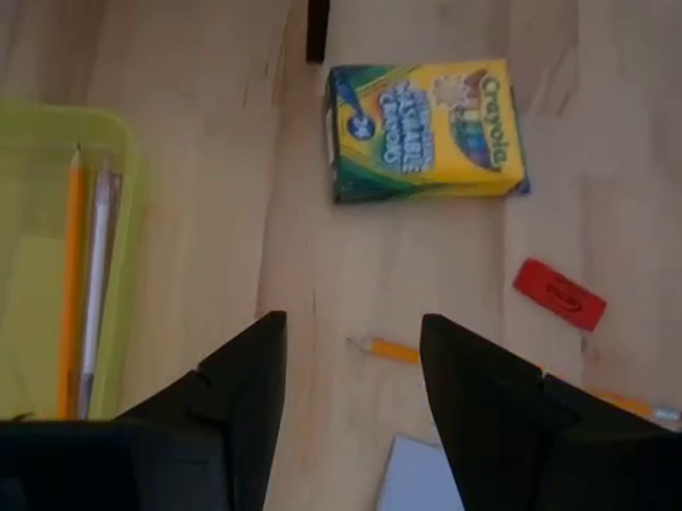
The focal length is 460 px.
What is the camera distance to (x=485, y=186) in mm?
257

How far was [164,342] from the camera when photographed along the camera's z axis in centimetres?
23.5

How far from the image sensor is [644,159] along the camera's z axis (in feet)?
0.944

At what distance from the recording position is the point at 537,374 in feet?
0.249

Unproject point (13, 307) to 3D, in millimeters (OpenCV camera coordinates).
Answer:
(-169, 27, 228)

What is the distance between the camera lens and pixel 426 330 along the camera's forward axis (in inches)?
4.11

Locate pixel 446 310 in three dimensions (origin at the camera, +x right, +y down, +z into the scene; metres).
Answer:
(0.058, 0.030, 0.258)

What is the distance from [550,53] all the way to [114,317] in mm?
301

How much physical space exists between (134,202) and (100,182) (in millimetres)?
24

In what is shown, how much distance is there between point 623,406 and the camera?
0.843 feet

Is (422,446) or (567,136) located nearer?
(422,446)

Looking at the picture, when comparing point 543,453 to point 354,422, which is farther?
point 354,422

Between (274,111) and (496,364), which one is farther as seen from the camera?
(274,111)

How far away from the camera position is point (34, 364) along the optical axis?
223 millimetres

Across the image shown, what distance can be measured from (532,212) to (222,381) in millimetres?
246

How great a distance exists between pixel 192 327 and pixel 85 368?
0.057 m

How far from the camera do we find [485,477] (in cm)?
7.7

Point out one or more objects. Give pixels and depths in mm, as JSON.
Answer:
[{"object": "notepad", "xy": [414, 477], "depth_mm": 240}]
